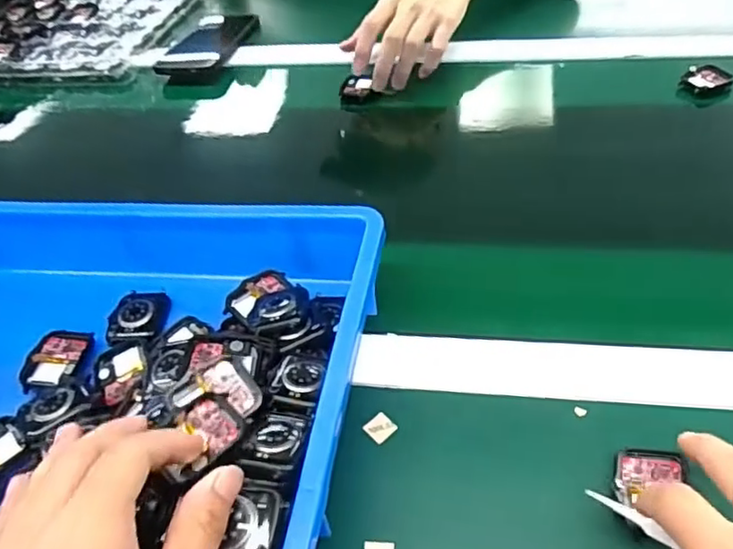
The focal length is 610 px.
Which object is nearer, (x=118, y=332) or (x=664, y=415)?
(x=664, y=415)

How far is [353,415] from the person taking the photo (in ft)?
1.223

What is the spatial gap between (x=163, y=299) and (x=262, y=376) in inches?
5.35

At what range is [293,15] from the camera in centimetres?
110.9

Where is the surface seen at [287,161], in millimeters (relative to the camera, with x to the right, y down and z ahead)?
(-212, -308, 1685)

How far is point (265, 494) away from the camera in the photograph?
282 millimetres

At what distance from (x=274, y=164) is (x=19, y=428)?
4.428 feet

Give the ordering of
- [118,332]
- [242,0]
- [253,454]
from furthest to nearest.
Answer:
[242,0] → [118,332] → [253,454]

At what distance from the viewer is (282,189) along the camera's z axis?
171.3 centimetres

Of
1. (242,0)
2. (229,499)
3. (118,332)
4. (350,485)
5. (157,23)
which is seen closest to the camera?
(229,499)

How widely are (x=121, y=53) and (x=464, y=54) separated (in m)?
0.410

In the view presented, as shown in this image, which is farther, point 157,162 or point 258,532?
point 157,162

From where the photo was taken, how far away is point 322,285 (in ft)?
1.444

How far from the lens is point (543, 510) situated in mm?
321

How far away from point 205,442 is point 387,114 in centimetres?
46.7

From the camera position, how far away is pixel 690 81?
1.919ft

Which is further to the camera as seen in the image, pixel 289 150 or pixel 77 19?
pixel 289 150

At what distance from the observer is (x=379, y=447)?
0.360 metres

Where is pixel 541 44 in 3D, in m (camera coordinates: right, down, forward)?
(0.205, -0.269, 0.704)

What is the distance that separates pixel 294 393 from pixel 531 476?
140 mm

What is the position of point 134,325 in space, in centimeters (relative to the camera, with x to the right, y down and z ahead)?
(-15.8, 3.5, 43.3)

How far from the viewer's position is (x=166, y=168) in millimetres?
1636

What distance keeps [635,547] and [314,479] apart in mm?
161
